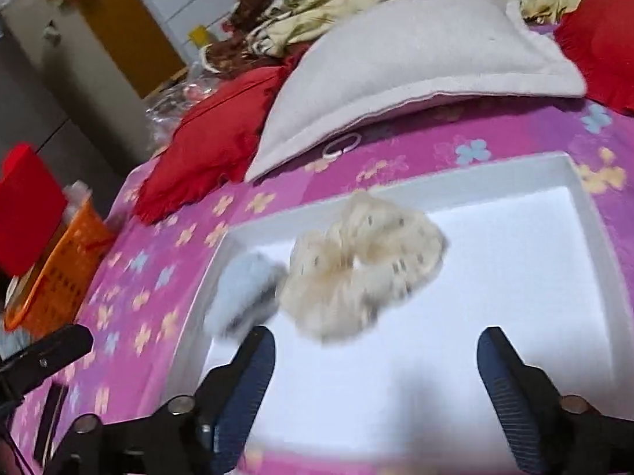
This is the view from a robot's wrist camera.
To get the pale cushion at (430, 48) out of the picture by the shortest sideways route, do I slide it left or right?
Right
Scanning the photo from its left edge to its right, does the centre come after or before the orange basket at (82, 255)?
After
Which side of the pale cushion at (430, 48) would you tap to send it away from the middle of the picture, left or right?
Left
